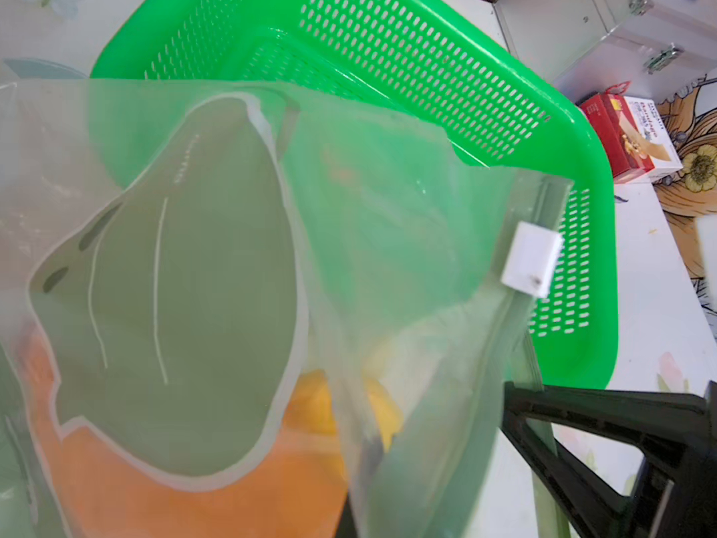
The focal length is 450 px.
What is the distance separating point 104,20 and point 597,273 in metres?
0.44

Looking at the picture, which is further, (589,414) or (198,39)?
(198,39)

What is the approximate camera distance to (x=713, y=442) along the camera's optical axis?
15.0 centimetres

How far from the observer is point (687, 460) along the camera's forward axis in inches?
6.04

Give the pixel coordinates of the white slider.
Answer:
[530, 259]

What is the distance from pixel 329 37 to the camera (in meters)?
0.39

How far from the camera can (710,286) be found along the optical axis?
5.90 inches

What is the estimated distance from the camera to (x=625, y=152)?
0.53 metres

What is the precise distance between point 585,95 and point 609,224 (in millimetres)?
256

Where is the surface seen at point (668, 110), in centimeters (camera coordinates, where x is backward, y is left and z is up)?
(-65.1, -48.9, 23.3)

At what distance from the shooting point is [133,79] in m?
0.24

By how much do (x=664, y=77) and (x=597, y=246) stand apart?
1.111 feet

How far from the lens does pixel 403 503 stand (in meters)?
0.08

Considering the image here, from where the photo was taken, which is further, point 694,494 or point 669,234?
point 669,234

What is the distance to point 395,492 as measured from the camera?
3.22 inches

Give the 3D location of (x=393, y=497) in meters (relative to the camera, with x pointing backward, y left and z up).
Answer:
(-0.081, -0.006, -0.035)

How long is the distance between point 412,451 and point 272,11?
0.38 meters

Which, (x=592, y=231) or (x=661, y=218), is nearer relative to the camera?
(x=592, y=231)
